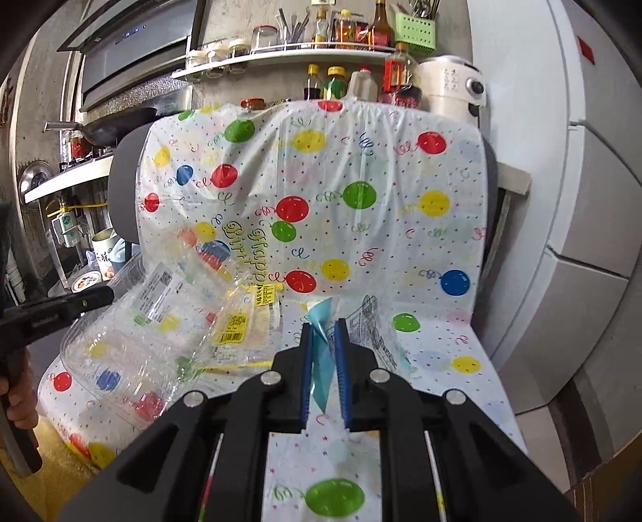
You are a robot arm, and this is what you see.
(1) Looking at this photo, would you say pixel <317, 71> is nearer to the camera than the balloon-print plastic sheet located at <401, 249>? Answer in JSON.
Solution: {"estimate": false}
